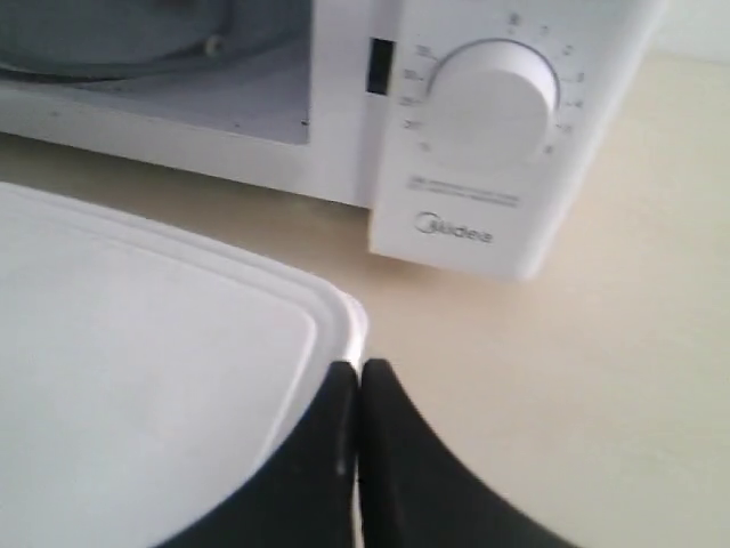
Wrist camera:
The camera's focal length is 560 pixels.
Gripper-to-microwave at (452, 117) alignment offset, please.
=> right 33 mm, then up 47 mm
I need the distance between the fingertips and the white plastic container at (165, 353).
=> 156 mm
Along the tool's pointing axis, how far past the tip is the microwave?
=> 98 mm
